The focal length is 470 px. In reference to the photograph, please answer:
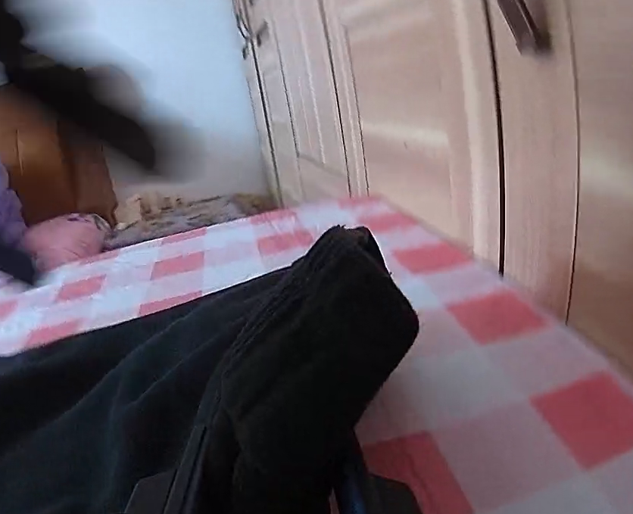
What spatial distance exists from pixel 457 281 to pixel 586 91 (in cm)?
17.7

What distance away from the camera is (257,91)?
150.0 cm

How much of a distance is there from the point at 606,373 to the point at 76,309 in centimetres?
43.1

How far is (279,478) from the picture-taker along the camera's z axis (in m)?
0.092

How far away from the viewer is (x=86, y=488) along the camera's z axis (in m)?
0.166

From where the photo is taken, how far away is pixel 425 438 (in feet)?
0.659

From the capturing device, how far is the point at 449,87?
373mm

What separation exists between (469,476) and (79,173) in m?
1.770

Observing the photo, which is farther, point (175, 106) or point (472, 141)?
point (175, 106)

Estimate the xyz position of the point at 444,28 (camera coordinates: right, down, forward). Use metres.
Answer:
(0.110, -0.196, 0.352)

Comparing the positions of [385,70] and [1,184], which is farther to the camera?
[1,184]

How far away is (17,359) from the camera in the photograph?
0.876 ft

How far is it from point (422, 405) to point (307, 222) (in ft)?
1.114

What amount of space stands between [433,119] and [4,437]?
0.420m

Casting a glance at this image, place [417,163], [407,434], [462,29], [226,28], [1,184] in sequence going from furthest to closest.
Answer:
1. [226,28]
2. [1,184]
3. [417,163]
4. [462,29]
5. [407,434]

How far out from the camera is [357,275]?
10.4 cm

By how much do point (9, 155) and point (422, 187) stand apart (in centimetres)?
164.0

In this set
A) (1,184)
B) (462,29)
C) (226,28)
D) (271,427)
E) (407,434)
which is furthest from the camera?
(226,28)

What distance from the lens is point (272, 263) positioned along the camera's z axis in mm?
430

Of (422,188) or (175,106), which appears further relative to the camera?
(175,106)

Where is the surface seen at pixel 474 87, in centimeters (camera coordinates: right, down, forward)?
(12.5, -13.6, 33.7)

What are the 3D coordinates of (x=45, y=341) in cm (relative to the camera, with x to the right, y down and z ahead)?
(-23.1, 6.6, 34.6)

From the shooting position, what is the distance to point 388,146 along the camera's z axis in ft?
1.768
